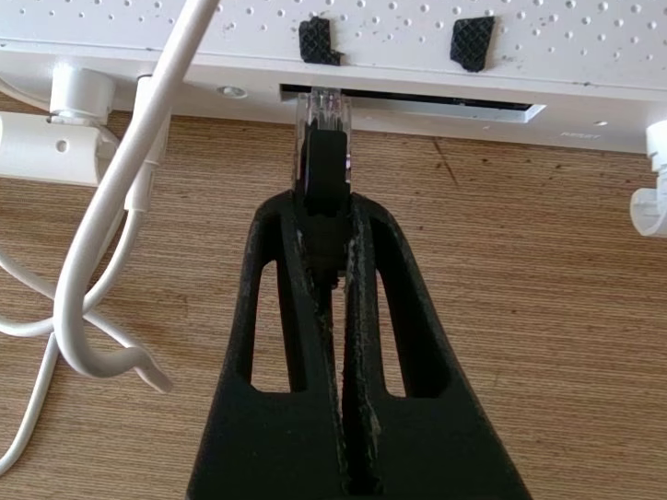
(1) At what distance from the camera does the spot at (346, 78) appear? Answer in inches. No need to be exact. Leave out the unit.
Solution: 5
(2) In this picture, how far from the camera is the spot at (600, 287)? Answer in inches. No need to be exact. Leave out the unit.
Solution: 6
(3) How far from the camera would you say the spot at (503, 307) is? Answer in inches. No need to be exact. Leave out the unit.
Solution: 6
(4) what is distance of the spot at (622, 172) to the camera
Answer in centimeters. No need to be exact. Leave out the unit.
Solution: 16
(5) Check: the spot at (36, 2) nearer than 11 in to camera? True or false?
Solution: true
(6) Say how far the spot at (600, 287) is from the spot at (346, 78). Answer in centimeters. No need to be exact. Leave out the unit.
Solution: 8
